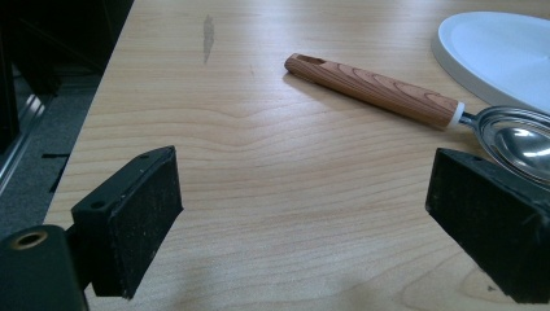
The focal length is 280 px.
- Tell me the actual length of the wooden handle. (in inches) Roughly is fine. Reply in plain English.
- Measured along its longest side, the wooden handle is about 5 inches.
- 0.33 inches wide hole, the wooden handle pass or not
Reply YES or NO.
- NO
- How far off is the scoop from whoever took this picture? (in inches) Roughly is fine. Reply in plain English.
- From the lens, the scoop is about 7 inches away.
